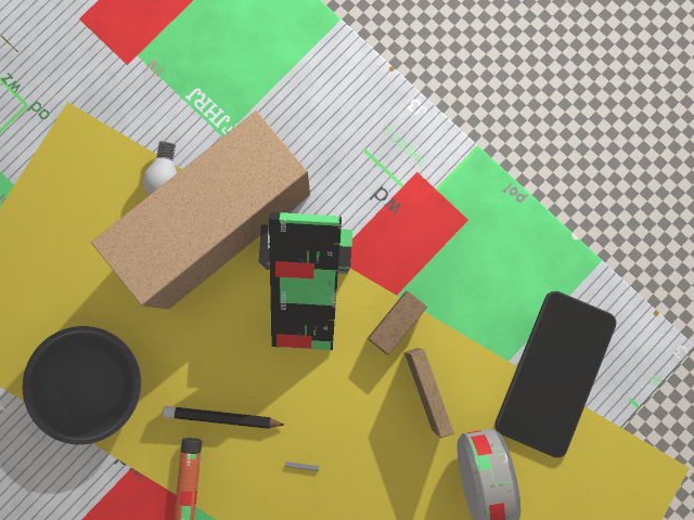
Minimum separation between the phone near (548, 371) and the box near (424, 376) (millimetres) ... 48
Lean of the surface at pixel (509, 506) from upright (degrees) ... 67
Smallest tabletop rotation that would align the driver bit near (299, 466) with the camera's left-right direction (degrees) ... 8
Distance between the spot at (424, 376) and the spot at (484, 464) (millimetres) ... 89
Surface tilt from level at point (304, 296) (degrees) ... 50
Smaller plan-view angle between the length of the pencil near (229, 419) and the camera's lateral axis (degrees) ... 6
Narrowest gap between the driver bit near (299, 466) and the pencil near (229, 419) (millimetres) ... 34
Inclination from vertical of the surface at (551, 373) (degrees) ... 90
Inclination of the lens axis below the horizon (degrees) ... 84
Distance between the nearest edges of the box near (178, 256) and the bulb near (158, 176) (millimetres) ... 14
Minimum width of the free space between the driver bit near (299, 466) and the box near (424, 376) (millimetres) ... 112
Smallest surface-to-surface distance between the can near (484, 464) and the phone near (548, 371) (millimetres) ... 12
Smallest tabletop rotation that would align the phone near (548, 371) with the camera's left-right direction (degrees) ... 67
